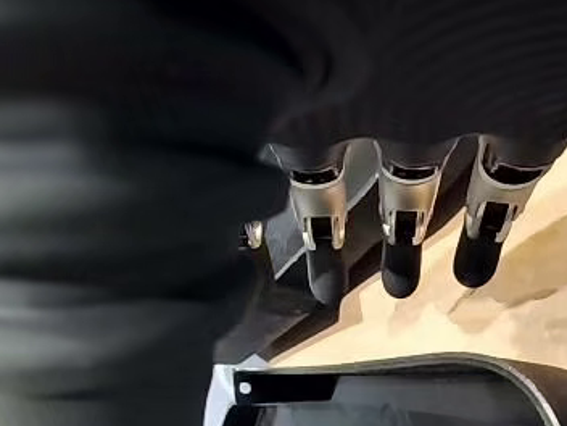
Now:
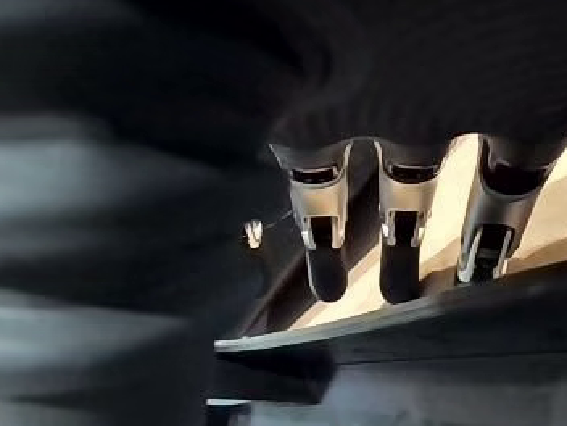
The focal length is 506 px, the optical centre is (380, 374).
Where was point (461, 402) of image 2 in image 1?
[419, 397]
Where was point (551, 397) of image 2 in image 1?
[471, 394]
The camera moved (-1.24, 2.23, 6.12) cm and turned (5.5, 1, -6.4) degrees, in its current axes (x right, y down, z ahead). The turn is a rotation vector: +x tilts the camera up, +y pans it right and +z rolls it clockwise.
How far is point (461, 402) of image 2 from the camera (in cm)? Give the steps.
In image 1: (419, 397)
Lens distortion: small
Without the rotation = (419, 397) rotated by (-5.5, -1, 6.4) degrees = (405, 450)
Shift in x = 405 − 461 = -56 px
Pixels from centre = 405 − 380 = 25 px
Depth = (focal length × move right − pixels from centre × move ahead) ÷ shift = (506 × (-1.24) − 25 × 6.12) ÷ (-56) = (-627.44 − 153) ÷ (-56) = -780.44 ÷ (-56) = 13.9 cm
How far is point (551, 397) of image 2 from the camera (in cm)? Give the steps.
In image 1: (471, 394)
Lens distortion: small
Without the rotation = (471, 394) rotated by (-5.5, -1, 6.4) degrees = (457, 452)
Shift in x = 457 − 551 = -94 px
Pixels from centre = 457 − 380 = 77 px
Depth = (focal length × move right − pixels from centre × move ahead) ÷ shift = (506 × (-1.24) − 77 × 6.12) ÷ (-94) = (-627.44 − 471.24) ÷ (-94) = -1098.68 ÷ (-94) = 11.7 cm
